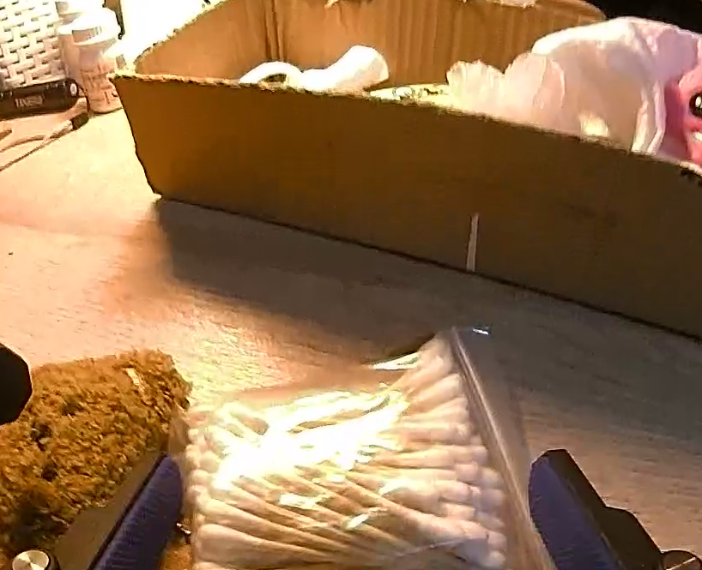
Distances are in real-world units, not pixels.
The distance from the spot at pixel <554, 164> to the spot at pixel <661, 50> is 4.0 inches.
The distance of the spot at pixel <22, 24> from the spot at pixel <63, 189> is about 6.8 inches.
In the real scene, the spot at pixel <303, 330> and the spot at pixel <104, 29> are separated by 9.2 inches, point to point.
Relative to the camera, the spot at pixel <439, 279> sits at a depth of 7.5 inches.
